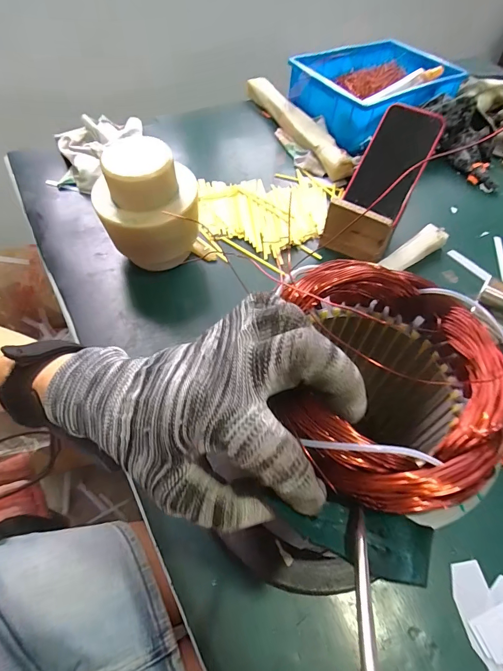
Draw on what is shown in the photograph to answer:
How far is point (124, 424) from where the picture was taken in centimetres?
17.6

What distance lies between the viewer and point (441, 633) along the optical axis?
0.871ft

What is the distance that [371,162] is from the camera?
0.588 m

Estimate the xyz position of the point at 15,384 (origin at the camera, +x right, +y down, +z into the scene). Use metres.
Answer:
(-0.135, 0.028, 0.213)

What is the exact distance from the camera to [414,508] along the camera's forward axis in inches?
6.46

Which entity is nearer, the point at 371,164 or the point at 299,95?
the point at 371,164

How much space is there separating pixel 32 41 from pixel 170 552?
141.6cm

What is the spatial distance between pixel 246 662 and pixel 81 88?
154.7 cm

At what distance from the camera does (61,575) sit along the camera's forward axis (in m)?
0.399

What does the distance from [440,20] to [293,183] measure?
1385mm

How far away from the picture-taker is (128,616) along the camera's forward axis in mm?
391

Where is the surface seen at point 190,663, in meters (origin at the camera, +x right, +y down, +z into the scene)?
(-0.072, 0.389, 0.440)

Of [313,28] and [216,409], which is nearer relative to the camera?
[216,409]

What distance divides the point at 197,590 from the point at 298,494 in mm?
181

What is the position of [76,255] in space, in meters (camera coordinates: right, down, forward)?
(-0.217, -0.100, 0.459)

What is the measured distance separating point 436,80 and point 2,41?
120.9 centimetres

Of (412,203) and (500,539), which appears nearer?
(500,539)

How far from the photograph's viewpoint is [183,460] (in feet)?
0.558

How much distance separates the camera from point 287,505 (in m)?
0.166

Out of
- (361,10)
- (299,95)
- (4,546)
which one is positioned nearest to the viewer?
(4,546)

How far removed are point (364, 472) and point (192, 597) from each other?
0.193 meters

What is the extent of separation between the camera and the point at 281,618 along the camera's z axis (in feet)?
0.895

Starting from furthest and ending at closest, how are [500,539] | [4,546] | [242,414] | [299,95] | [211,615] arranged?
[299,95]
[4,546]
[500,539]
[211,615]
[242,414]
